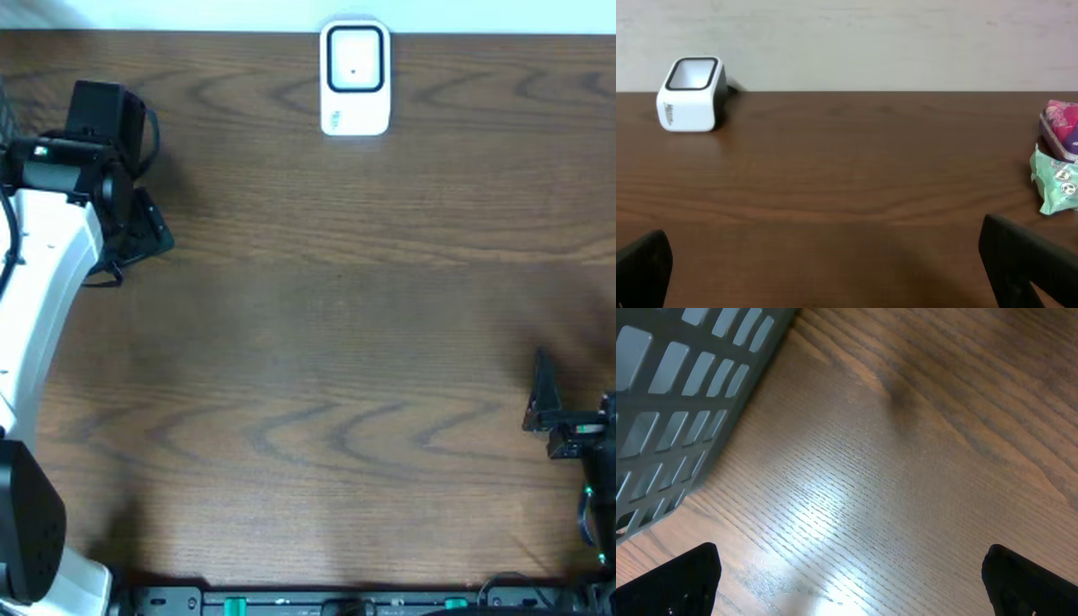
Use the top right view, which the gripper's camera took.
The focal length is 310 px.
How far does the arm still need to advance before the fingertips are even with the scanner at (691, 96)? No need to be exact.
Around 0.37 metres forward.
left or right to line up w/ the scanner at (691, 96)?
From what I can see, left.
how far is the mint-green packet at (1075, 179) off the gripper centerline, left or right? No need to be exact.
From here, 0.27 metres to the right.
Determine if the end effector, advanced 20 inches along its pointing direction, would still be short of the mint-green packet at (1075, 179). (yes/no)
no
